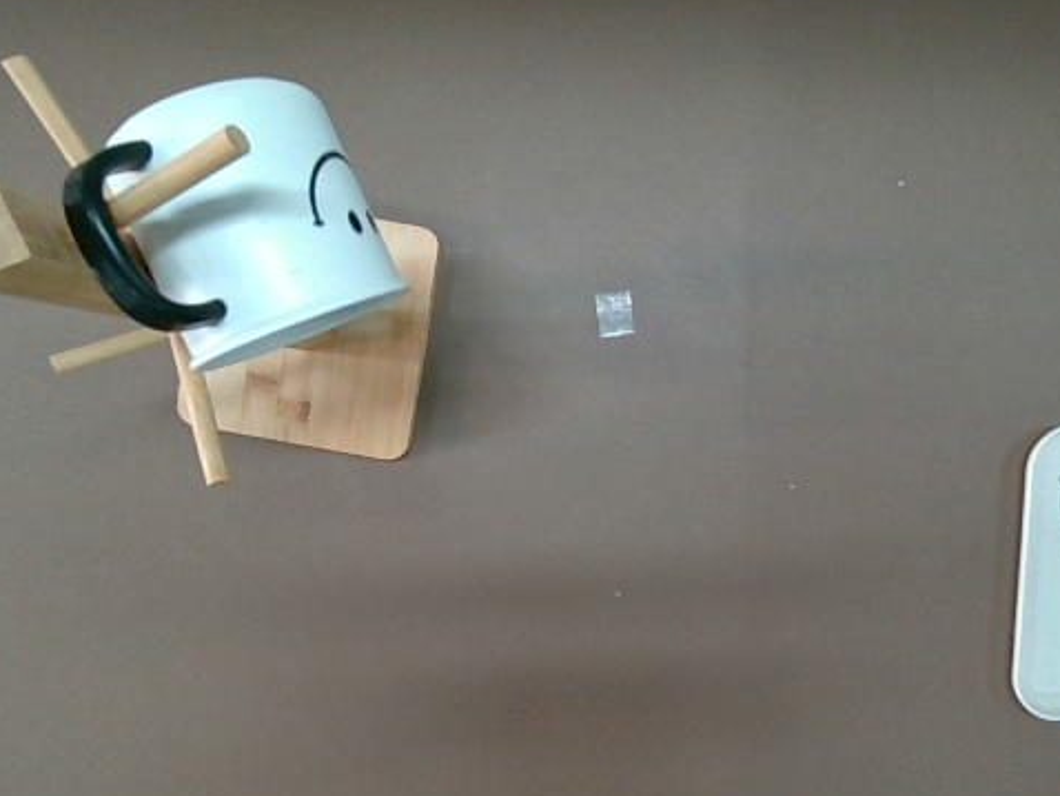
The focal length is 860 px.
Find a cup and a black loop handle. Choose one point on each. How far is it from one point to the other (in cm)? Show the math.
Cup: at (269, 253), depth ≈ 31.1 cm
Black loop handle: at (120, 276), depth ≈ 28.4 cm
Offset across the image ≈ 4.2 cm
Depth offset = 31.1 − 28.4 = 2.7 cm
Distance = √(offset across the image² + depth offset²) = √(4.2² + 2.7²) = 5.0 cm
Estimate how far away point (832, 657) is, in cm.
63.0
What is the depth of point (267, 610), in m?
0.62
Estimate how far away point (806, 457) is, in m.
0.61
